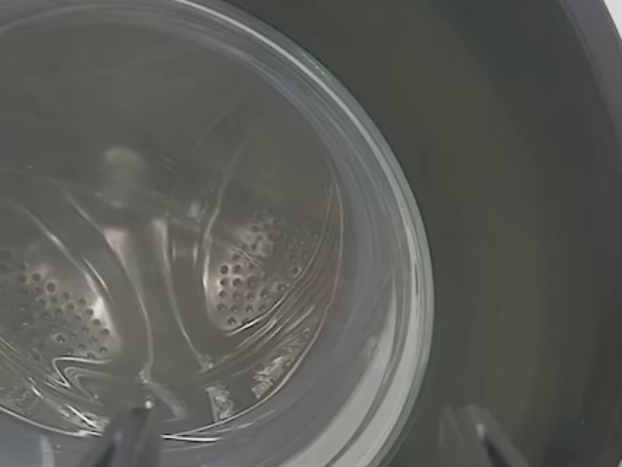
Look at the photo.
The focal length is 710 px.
Would you say the surface at [503, 71] is behind the surface at [186, 150], depth-wise, from the camera's view? Return JSON.
Answer:
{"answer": false}
depth of the door near [529, 139]
Measure in cm. Return JSON.
Answer:
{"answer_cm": 32.2}
What distance separates the surface at [616, 80] from the camera, in cm? Return JSON.
Answer:
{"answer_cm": 29.8}
how far away is the surface at [541, 414] from the camera in this shot
Measure in cm. Return JSON.
Answer:
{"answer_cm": 34.1}
Is it the case that the surface at [527, 81] lies farther from the camera than the surface at [229, 422]? Return JSON.
Answer:
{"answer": false}
Quick check: how far is the surface at [186, 150] from the door near [529, 139], in cm? Return JSON.
Answer:
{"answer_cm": 18.6}
Camera-to-surface at [361, 216] range, in cm? Return JSON.
Answer:
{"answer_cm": 40.6}
